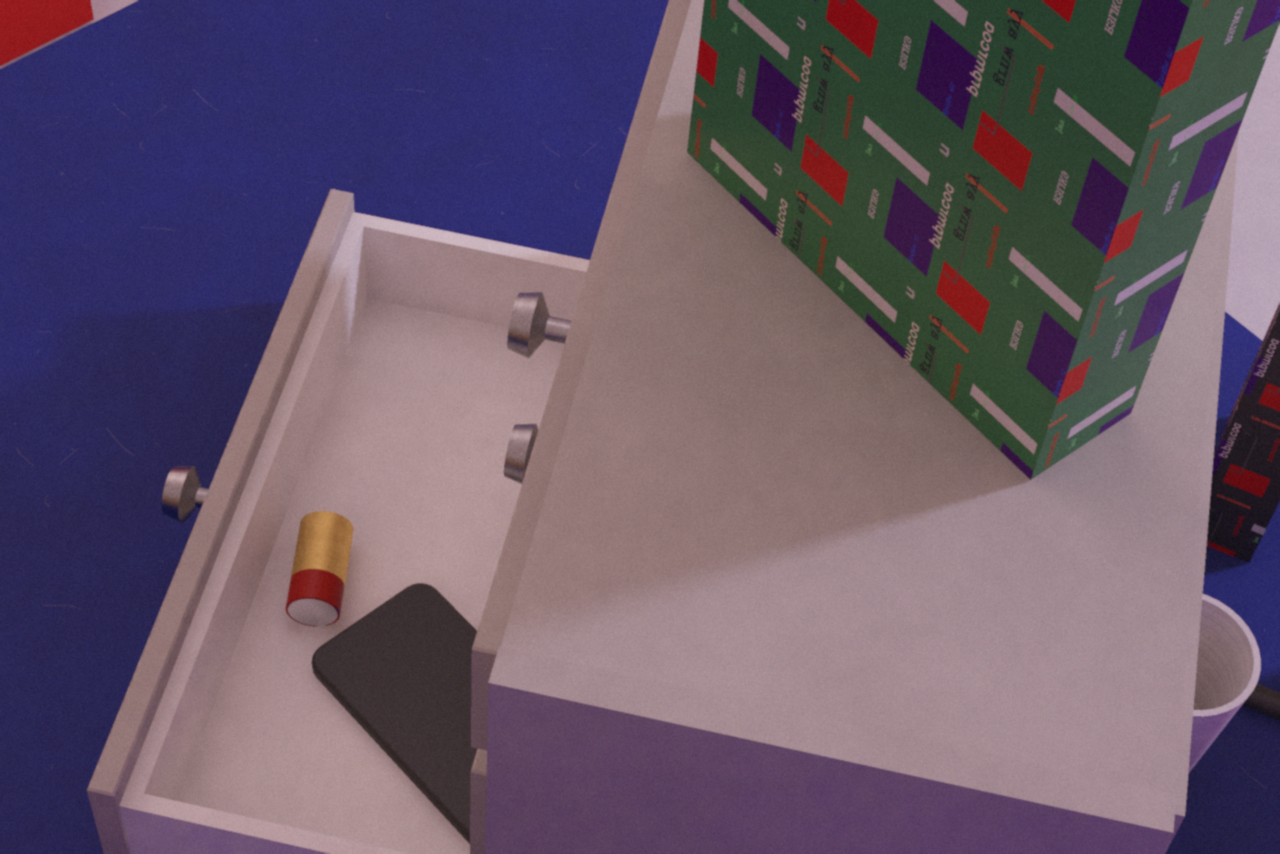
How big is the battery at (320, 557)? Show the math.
Real size ≈ 5.5 cm
Endpoints: (310, 625), (328, 512)
Size in the image = √((328 - 310)² + (625 - 512)²) = 114 px
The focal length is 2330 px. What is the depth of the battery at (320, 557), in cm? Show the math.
Distance from the camera = focal length · real size / size in the image = 2330 · 5.5 / 114 = 112.4 cm
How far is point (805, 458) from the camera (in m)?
0.86
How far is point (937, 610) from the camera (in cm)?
82.3
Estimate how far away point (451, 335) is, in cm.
122.7
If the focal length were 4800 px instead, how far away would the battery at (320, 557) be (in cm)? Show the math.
Distance from the camera = focal length · real size / size in the image = 4800 · 5.5 / 114 = 231.6 cm
